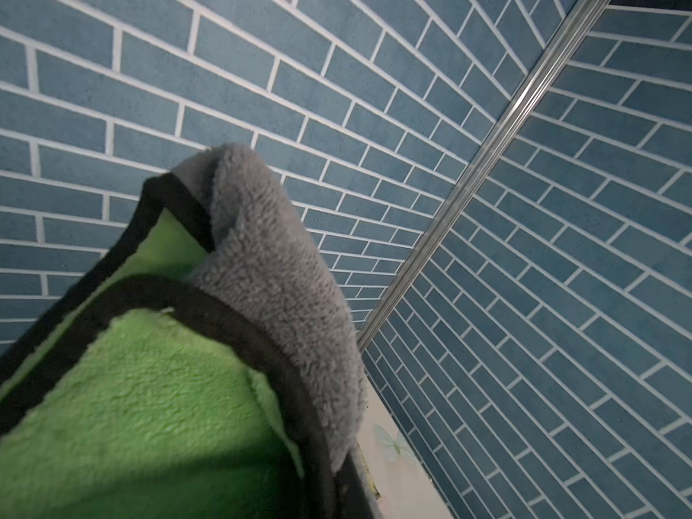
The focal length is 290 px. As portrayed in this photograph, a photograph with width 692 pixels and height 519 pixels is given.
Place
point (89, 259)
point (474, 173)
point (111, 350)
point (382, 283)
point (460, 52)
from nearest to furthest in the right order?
point (111, 350), point (89, 259), point (460, 52), point (474, 173), point (382, 283)

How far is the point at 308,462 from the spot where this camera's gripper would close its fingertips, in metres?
0.036

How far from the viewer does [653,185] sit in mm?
493

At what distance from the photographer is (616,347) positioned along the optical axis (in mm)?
498

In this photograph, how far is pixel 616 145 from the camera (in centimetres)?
52.5

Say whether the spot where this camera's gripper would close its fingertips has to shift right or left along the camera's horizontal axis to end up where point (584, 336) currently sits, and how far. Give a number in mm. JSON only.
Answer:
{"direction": "right", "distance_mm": 408}

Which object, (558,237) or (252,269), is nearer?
(252,269)

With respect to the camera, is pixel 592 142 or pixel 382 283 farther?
pixel 382 283

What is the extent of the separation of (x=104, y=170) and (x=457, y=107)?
533 mm

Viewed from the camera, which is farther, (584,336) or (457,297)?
(457,297)

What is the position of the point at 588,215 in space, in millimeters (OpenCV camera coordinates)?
(406, -68, 537)

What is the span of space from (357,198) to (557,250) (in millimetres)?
370

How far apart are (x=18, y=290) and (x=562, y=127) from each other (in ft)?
2.847

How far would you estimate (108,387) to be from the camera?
5.6 cm

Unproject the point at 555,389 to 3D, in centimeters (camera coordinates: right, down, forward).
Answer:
(37.0, 21.8, 54.4)

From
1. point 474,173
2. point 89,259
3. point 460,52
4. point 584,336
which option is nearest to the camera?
point 89,259

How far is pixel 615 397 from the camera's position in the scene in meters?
0.492

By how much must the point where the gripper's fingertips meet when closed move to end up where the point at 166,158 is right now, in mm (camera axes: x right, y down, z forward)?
(-206, -168, 242)

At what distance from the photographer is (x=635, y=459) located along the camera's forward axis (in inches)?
18.52

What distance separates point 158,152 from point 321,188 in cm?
23.4

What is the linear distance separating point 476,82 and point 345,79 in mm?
255

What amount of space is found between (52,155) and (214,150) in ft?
1.095

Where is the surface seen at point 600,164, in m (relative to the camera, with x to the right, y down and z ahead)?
(0.418, -0.145, 0.535)

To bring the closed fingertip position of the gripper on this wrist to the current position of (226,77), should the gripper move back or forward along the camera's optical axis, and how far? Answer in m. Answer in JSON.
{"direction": "forward", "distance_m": 0.231}

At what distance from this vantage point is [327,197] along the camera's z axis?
499 mm

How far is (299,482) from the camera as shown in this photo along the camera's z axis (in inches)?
2.61

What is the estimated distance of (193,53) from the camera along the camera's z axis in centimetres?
29.5
